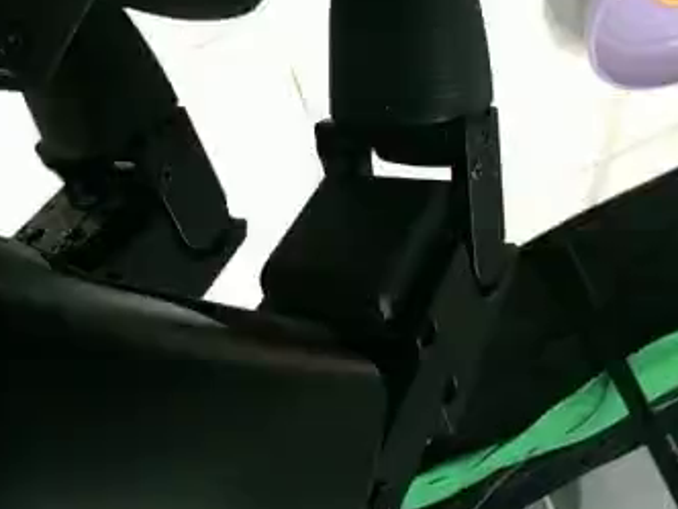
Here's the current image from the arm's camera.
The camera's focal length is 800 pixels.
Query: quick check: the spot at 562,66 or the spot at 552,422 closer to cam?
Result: the spot at 562,66
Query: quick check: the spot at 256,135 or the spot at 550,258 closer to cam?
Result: the spot at 256,135
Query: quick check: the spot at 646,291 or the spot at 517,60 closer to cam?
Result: the spot at 517,60
